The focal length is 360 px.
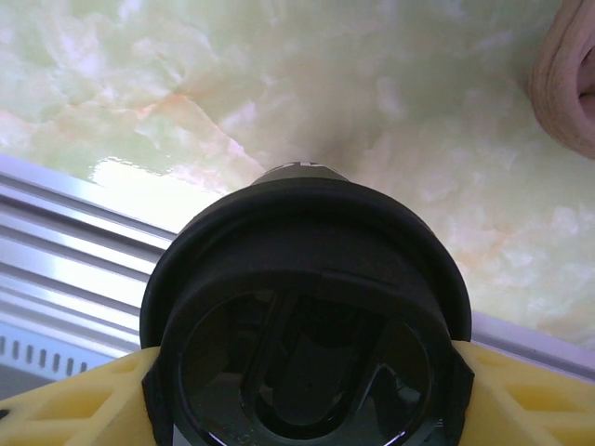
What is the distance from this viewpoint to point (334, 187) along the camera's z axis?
0.088 metres

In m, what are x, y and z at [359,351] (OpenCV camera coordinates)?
(0.014, 0.029, 0.083)

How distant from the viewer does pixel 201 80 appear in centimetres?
21.7

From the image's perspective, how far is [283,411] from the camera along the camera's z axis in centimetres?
8.8

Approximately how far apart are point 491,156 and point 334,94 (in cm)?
10.3

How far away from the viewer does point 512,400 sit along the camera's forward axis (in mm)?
63

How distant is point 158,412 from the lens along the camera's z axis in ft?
0.268

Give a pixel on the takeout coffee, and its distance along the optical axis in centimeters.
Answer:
(302, 307), 7.9 centimeters

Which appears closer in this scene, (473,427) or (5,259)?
(473,427)

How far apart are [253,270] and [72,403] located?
44mm

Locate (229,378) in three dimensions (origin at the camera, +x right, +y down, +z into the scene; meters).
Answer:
(-0.017, 0.036, 0.084)

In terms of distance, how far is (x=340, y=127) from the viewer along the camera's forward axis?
0.723ft

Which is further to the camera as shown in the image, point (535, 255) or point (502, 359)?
point (535, 255)

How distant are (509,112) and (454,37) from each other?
0.181ft

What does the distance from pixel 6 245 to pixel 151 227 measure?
0.108 m

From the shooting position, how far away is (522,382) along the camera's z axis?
0.070 m

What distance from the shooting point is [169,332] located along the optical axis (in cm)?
8.0

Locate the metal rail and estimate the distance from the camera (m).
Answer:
[65,251], 0.255 m

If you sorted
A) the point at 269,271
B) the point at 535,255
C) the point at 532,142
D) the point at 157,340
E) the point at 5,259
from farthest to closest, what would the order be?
the point at 5,259
the point at 535,255
the point at 532,142
the point at 157,340
the point at 269,271
